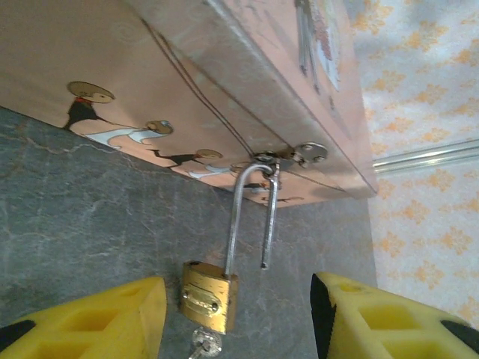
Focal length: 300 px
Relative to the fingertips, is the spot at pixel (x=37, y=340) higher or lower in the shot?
lower

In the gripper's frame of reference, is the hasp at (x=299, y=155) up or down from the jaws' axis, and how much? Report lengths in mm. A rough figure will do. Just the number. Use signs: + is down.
-25

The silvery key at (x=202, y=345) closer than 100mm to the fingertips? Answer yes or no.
yes

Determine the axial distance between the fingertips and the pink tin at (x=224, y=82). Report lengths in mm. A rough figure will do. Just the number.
18

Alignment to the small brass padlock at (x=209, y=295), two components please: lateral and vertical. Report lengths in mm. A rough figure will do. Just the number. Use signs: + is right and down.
[-14, 35]

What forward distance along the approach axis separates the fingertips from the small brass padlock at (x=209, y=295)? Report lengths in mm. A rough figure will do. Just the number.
30

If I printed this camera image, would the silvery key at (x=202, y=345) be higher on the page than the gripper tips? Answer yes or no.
no

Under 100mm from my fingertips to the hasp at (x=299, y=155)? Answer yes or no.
yes

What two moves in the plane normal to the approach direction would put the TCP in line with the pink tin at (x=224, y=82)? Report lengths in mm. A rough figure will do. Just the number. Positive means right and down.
[-5, -61]

